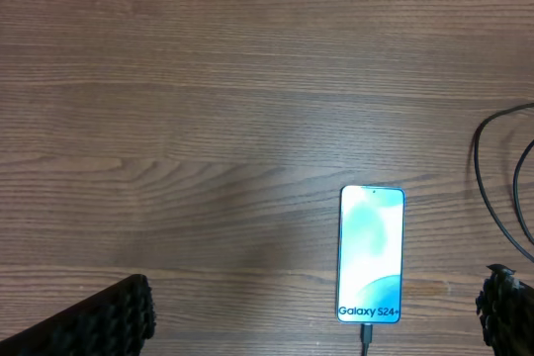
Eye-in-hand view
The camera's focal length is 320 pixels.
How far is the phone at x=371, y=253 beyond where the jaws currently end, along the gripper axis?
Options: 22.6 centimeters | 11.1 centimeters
22.6 centimeters
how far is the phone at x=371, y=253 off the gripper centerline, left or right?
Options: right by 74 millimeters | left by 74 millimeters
right by 74 millimeters
